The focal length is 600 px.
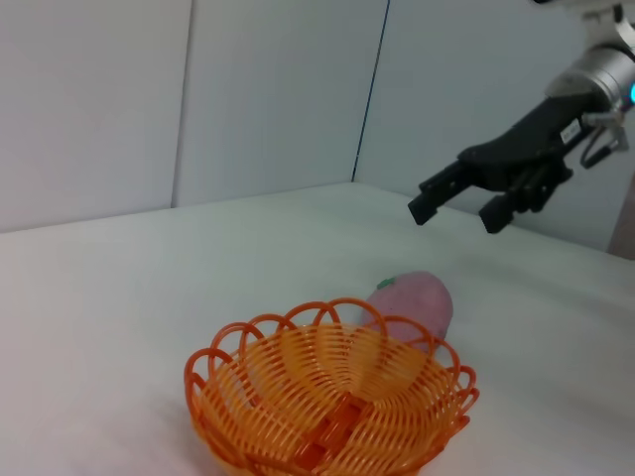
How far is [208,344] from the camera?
36.6 centimetres

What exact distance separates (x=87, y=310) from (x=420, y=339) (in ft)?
0.676

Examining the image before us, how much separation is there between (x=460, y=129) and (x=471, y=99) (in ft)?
0.131

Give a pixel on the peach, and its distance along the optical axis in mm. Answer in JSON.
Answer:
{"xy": [417, 302], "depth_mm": 387}

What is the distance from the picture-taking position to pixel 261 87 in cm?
66.2

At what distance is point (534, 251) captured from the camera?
69.6cm

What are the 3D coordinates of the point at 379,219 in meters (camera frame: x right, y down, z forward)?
(0.082, -0.025, 0.717)

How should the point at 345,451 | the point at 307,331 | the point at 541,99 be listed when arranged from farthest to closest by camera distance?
the point at 541,99, the point at 307,331, the point at 345,451

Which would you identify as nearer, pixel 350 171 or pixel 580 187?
pixel 580 187

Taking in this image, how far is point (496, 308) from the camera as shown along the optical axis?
0.502 meters

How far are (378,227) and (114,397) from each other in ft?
1.408

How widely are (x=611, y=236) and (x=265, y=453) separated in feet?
2.068

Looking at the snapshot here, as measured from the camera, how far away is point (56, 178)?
503mm

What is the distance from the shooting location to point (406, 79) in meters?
0.823

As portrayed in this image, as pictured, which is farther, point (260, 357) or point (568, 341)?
point (568, 341)

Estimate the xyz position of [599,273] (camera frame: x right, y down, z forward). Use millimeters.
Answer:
(309, 35, 654)

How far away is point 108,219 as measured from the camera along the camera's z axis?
55.4 centimetres

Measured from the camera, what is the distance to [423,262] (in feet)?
1.935
